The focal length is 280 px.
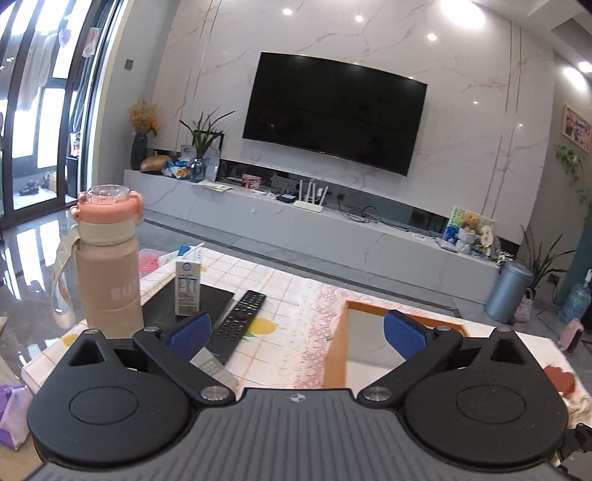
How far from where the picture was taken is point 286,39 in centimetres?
154.7

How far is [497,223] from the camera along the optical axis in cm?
163.8

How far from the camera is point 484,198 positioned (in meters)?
1.611

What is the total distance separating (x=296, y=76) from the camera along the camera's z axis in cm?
154.9

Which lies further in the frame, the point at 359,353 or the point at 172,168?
the point at 172,168

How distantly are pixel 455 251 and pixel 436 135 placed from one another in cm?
77.8

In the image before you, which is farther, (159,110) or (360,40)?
(159,110)

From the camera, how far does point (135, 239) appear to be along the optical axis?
0.252 meters

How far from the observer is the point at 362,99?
4.980ft

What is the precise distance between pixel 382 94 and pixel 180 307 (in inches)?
65.31

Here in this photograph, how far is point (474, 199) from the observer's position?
64.38 inches

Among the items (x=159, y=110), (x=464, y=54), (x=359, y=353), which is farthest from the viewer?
(x=159, y=110)

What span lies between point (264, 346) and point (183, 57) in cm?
229.2

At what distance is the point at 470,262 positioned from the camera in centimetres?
154.3

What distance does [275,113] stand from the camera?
1658 mm

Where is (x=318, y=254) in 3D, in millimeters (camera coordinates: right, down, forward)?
(134, 50, 1755)

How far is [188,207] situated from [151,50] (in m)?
1.473

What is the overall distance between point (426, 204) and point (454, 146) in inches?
18.03

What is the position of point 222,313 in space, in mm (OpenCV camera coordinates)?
(-128, 116, 451)

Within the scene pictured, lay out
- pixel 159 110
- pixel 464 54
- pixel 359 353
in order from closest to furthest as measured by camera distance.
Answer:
pixel 359 353
pixel 464 54
pixel 159 110

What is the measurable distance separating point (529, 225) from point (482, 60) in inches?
50.26

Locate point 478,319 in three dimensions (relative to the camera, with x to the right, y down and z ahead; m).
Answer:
(1.115, 0.451, 1.400)

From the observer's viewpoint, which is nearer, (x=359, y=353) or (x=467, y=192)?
(x=359, y=353)
